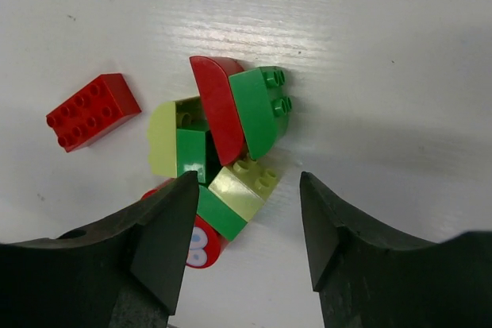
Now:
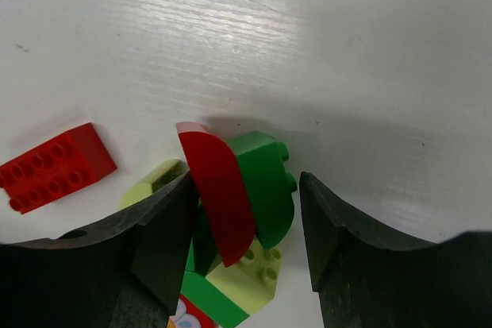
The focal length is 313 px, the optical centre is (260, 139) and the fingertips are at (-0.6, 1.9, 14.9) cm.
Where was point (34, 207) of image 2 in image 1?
[76, 144]
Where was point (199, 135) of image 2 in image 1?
[206, 63]
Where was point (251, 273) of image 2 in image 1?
[247, 182]
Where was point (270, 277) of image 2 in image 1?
[263, 185]
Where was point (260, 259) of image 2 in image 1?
[255, 172]
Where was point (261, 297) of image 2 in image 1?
[256, 203]
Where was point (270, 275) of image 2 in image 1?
[263, 184]
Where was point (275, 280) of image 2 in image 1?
[268, 190]
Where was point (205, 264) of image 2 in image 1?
[210, 179]
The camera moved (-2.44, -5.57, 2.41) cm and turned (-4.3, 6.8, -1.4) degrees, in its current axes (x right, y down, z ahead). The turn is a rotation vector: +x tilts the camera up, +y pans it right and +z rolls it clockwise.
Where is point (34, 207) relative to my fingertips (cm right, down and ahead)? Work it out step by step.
In image 1: (76, 144)
Lens distortion: small
Corrected for the turn = (76, 144) rotated by (4.3, -6.8, 1.4) degrees = (22, 115)
Parallax in y = 115 - 207 = -92 px
Pixels from centre = 115 - 139 = -24 px
Depth = (focal length * move down - pixels from centre * move ahead) / parallax = (313 * (-5.57) - (-24) * 2.41) / (-92) = (-1743.41 - (-57.84)) / (-92) = -1685.57 / (-92) = 18.3 cm
Right of the camera ≈ -13.4 cm
Down from the camera ≈ 4.0 cm
From the fingertips = (right, down, depth) - fingertips = (-13.4, 4.0, 18.3) - (-0.6, 1.9, 14.9) = (-12.8, 2.1, 3.4) cm
Would the fingertips close on that exact spot? no
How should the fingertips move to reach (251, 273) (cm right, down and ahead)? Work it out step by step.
In image 1: (247, 182)
Lens distortion: small
Corrected for the turn = (247, 182) rotated by (4.3, -6.8, 1.4) degrees = (209, 158)
Parallax in y = 158 - 273 = -115 px
Pixels from centre = 158 - 139 = 19 px
Depth = (focal length * move down - pixels from centre * move ahead) / parallax = (313 * (-5.57) - 19 * 2.41) / (-115) = (-1743.41 - 45.79) / (-115) = -1789.2 / (-115) = 15.6 cm
Right of the camera = (x - centre x) * depth / focal length = (251 - 260) * 15.6 / 313 = -0.4 cm
Down from the camera = (y - centre y) * depth / focal length = (273 - 139) * 15.6 / 313 = 6.7 cm
From the fingertips = (right, down, depth) - fingertips = (-0.4, 6.7, 15.6) - (-0.6, 1.9, 14.9) = (0.2, 4.8, 0.7) cm
Would the fingertips close on that exact spot? no
